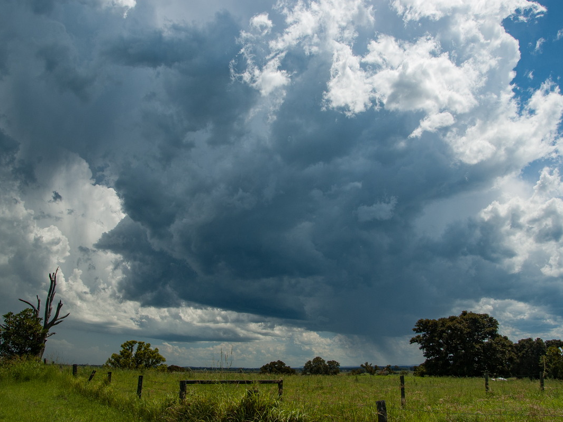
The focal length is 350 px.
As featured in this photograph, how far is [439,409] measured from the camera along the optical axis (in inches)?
490

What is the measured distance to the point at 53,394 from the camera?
17.6 meters

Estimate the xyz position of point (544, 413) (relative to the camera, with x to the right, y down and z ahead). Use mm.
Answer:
(8096, 6226, 10974)

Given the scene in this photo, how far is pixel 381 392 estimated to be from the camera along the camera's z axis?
70.3 feet

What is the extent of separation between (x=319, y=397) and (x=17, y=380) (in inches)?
772

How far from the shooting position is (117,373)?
27.3 m

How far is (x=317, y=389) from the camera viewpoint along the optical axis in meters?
23.0

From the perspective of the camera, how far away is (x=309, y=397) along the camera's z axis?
13.6 metres

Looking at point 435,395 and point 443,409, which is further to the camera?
point 435,395

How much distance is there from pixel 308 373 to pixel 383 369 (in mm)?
14200

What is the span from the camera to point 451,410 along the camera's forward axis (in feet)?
39.8

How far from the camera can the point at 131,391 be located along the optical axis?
17407 millimetres

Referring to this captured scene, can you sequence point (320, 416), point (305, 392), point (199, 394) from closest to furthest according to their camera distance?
point (320, 416)
point (199, 394)
point (305, 392)

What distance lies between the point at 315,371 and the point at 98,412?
55.8m

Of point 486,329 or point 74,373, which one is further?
point 486,329

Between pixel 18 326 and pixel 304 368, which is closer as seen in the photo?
pixel 18 326

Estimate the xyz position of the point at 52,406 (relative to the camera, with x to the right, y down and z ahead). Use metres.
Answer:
(-9.68, 8.25, 14.59)

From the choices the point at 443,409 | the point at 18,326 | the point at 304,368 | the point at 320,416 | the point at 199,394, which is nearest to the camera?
the point at 320,416

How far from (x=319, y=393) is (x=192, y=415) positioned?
13.0 m

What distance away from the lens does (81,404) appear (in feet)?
49.1

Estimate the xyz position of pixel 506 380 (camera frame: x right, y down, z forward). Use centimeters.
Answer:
(2082, 1568, 3291)

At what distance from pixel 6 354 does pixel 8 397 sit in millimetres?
15911

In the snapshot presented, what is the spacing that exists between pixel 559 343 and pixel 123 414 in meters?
89.8
